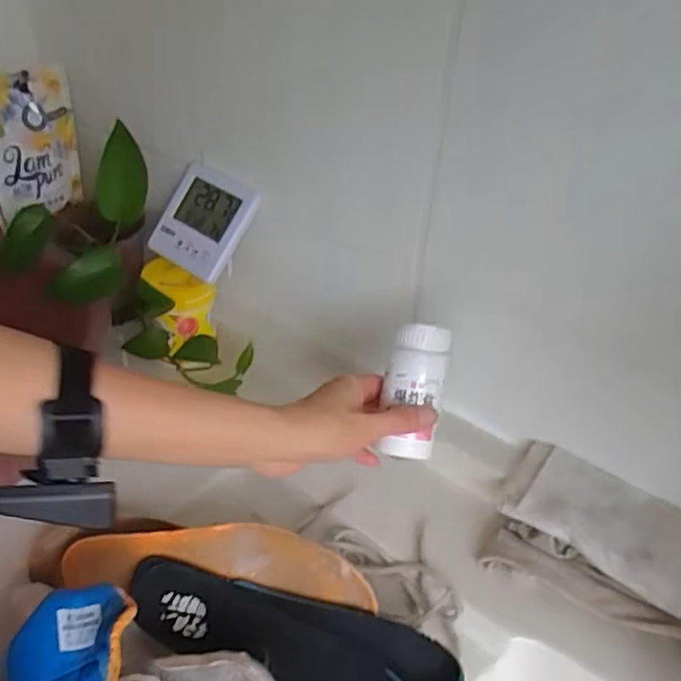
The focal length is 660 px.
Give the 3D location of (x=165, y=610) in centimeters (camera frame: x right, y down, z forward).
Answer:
(-12.6, 19.6, 44.1)

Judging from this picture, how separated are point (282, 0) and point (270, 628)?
448 mm

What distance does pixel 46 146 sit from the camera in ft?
2.480

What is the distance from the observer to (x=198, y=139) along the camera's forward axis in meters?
0.713

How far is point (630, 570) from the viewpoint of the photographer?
0.498 metres

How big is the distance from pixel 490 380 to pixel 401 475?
13.5 cm

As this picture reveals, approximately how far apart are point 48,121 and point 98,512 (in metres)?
0.553

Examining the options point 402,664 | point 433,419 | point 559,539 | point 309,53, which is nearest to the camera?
point 402,664

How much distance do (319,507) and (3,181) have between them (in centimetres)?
51.9

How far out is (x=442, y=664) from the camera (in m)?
0.414

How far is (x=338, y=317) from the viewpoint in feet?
2.330

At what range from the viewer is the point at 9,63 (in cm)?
67.1

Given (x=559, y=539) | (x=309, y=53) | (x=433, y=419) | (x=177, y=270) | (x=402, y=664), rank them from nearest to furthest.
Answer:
(x=402, y=664) → (x=433, y=419) → (x=559, y=539) → (x=309, y=53) → (x=177, y=270)

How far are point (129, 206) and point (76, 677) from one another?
0.412 metres

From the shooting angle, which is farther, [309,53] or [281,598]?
[309,53]

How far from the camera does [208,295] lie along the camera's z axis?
0.650 m

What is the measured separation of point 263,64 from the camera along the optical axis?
606 millimetres

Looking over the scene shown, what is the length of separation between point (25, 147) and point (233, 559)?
54.0cm

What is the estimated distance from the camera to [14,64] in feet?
2.201

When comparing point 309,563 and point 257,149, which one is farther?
point 257,149

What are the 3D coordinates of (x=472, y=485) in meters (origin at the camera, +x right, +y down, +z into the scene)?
(0.105, 0.123, 0.558)

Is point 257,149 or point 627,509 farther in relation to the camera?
point 257,149

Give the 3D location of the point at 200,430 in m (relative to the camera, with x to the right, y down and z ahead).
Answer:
(-0.085, 0.055, 0.387)
